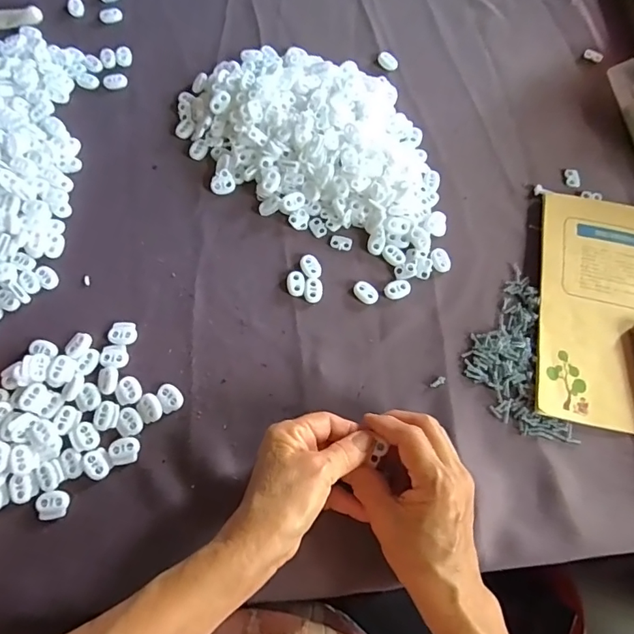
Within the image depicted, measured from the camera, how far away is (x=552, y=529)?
0.349 meters

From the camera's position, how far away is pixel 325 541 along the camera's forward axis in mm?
344

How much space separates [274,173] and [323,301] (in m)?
0.129

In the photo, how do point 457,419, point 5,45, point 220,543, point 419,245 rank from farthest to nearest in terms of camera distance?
point 5,45
point 419,245
point 457,419
point 220,543

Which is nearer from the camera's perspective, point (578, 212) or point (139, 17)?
point (578, 212)

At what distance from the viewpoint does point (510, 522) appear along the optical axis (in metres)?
0.349

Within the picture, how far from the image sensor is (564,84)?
1.650 feet

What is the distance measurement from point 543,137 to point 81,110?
0.469m

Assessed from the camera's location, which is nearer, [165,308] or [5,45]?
[165,308]

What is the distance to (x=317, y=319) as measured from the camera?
0.401 meters

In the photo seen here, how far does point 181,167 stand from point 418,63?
278mm

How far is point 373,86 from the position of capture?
0.474 m

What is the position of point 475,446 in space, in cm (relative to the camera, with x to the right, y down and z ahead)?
(12.3, 10.1, 36.6)

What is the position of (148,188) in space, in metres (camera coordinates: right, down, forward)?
(-0.158, -0.120, 0.442)

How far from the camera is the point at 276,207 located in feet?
1.413

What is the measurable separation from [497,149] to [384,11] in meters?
0.216

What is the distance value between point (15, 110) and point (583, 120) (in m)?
0.566

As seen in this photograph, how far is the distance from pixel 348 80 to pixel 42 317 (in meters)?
0.359

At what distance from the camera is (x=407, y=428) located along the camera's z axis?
31.9 cm

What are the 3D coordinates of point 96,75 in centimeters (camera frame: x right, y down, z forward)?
(-22.9, -25.0, 48.8)

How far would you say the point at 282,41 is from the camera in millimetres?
512

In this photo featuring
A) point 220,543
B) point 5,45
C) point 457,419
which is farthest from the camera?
point 5,45

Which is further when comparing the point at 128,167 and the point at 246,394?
the point at 128,167
